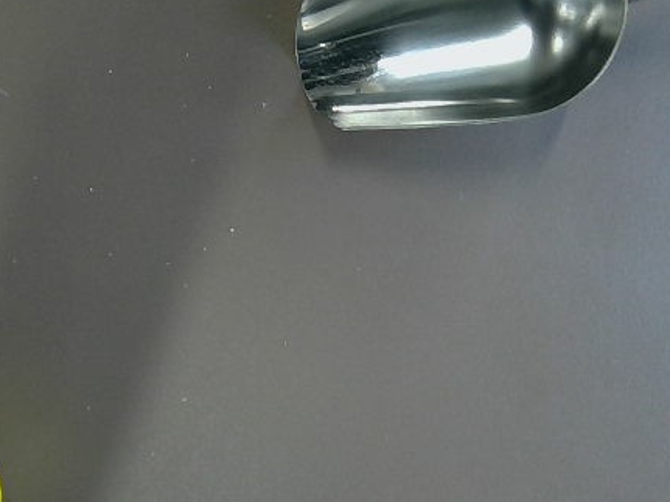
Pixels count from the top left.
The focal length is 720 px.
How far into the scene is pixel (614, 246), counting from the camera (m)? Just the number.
0.363
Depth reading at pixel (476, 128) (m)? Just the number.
0.355
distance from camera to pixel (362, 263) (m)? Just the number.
0.358
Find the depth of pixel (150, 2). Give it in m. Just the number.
0.343
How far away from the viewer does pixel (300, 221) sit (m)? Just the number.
0.354
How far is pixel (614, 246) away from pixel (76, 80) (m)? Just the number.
0.278
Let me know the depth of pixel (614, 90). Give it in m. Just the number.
0.357
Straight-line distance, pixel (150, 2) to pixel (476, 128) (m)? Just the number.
0.170
